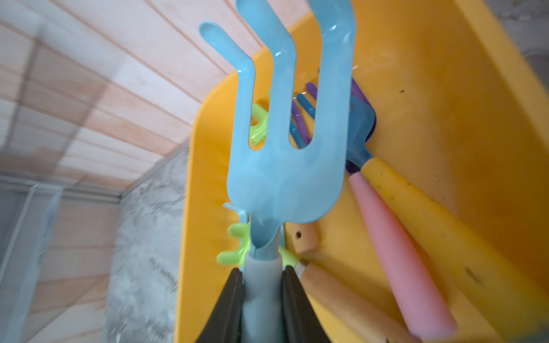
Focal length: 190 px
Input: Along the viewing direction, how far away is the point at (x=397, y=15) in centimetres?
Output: 14.7
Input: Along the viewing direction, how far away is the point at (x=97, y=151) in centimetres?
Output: 42.4
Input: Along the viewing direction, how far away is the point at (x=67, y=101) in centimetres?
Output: 31.4
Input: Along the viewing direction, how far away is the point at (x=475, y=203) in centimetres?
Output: 12.3
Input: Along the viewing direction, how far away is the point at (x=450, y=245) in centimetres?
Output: 10.0
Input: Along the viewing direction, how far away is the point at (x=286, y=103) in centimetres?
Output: 10.9
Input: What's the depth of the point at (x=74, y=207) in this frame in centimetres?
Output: 52.1
